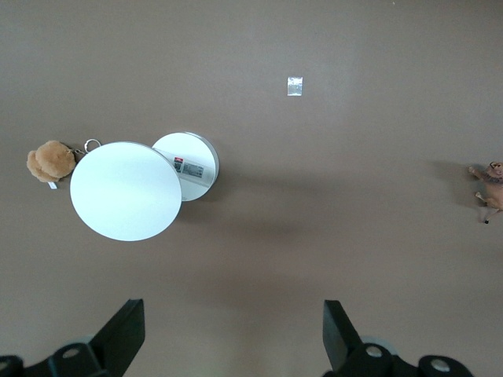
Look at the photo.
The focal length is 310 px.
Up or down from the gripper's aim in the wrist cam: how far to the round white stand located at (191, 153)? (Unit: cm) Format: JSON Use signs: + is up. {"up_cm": 9.6}
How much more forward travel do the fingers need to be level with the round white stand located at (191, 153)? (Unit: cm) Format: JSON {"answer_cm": 35.5}
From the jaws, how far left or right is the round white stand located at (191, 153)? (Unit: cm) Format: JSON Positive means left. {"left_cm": 9.5}
